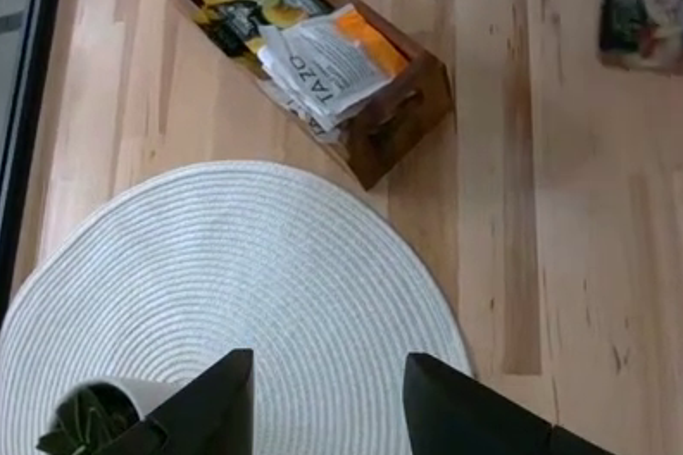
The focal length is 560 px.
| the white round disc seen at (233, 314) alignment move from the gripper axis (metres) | 0.05 left and 0.10 down |
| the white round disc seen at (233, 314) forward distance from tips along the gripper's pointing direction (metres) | 0.26 |
